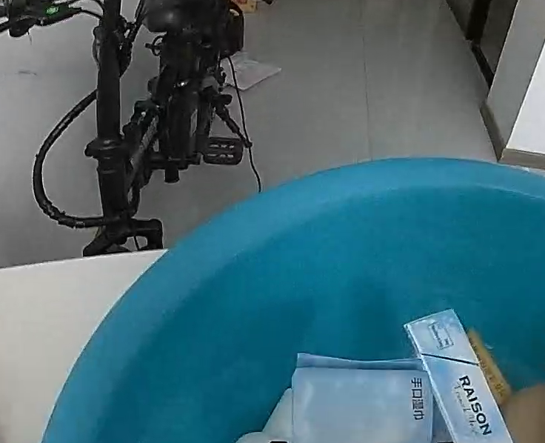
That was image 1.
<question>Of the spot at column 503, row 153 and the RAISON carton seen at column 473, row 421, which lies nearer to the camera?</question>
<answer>RAISON carton seen at column 473, row 421</answer>
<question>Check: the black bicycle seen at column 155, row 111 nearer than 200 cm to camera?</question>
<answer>yes</answer>
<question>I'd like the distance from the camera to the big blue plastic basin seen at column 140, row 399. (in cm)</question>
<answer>15.4</answer>
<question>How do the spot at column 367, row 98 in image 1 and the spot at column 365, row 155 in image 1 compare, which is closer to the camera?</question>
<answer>spot at column 365, row 155 in image 1</answer>
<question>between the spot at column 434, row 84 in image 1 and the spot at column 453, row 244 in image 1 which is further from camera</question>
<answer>spot at column 434, row 84 in image 1</answer>
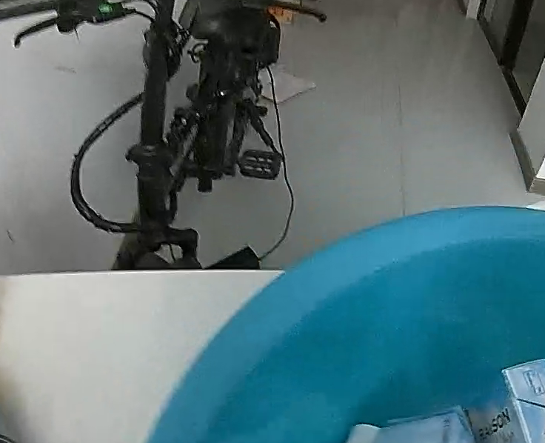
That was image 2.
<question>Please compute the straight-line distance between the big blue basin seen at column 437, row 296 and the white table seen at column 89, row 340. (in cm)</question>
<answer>22.1</answer>
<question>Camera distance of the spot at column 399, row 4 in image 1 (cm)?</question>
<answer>245.9</answer>
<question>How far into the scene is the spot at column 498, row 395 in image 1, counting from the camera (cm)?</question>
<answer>19.0</answer>
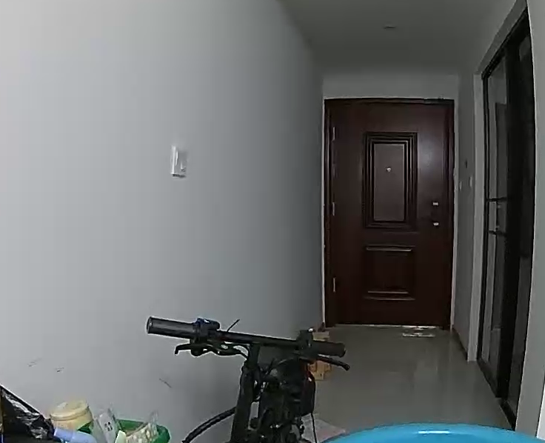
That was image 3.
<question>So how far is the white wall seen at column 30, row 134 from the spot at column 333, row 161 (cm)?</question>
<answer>368.0</answer>
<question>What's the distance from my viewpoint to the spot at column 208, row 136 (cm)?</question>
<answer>169.6</answer>
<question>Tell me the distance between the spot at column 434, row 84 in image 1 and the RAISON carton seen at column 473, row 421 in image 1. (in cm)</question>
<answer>189.3</answer>
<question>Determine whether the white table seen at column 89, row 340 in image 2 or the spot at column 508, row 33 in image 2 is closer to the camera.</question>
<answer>white table seen at column 89, row 340 in image 2</answer>
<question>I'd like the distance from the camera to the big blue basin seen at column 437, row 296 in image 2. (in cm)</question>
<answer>19.3</answer>
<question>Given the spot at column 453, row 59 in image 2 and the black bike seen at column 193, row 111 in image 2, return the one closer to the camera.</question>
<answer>black bike seen at column 193, row 111 in image 2</answer>
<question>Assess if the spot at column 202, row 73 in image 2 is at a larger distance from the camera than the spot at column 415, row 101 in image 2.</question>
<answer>no</answer>
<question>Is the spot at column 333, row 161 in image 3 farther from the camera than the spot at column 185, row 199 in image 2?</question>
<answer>yes</answer>
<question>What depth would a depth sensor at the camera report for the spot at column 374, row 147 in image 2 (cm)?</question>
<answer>159.3</answer>
